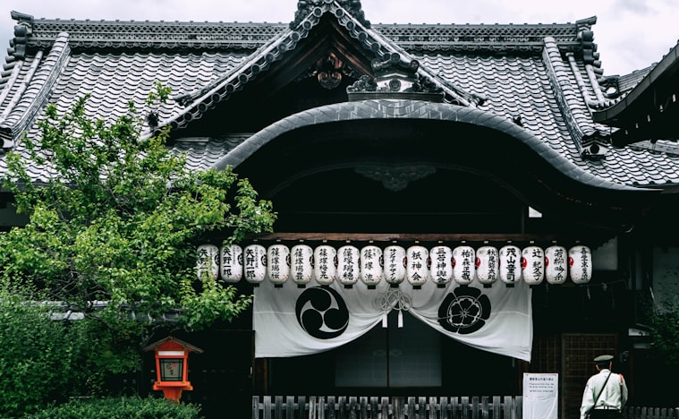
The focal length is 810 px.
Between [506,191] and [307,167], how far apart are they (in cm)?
329

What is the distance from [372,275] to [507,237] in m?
2.15

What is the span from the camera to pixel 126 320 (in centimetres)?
1055

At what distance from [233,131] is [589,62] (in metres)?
8.49

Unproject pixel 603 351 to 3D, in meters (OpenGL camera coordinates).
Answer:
(4.67, -2.51, -14.07)

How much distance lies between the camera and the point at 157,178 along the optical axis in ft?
36.7

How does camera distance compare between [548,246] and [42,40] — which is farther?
[42,40]

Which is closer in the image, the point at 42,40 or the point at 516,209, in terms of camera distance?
the point at 516,209

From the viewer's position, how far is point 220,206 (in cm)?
1120

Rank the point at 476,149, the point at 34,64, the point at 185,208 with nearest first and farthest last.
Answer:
the point at 185,208, the point at 476,149, the point at 34,64

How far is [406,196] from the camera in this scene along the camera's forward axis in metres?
14.5

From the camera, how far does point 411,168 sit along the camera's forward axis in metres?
13.1

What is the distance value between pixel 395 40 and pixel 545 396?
1004cm

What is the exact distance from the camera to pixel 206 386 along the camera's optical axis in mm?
13492

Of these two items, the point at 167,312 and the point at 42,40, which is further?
the point at 42,40

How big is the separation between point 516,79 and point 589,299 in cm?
603

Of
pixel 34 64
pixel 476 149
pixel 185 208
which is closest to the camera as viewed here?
pixel 185 208

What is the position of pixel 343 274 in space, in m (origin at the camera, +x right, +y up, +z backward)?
(0.07, -0.98, -12.26)

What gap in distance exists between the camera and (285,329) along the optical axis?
12861 millimetres

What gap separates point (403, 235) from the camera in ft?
40.6

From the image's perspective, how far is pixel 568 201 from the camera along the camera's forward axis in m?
12.5

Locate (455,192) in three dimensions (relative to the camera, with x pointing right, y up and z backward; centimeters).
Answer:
(208, 30, -1441)

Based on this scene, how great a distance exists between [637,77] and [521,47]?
2821 mm
